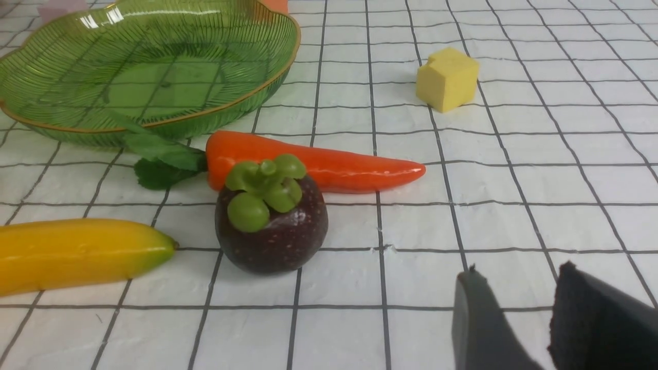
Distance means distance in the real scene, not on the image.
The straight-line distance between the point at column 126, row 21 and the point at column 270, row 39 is 155 millimetres.
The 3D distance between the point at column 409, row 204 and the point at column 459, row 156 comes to 68 millimetres.
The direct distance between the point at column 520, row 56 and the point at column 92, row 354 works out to 444 millimetres.
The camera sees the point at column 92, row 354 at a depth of 246 millimetres.
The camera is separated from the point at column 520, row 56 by 471 millimetres.
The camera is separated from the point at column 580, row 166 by 350 millimetres.
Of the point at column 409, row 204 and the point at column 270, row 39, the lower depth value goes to the point at column 409, row 204.
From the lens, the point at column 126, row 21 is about 487 millimetres away.
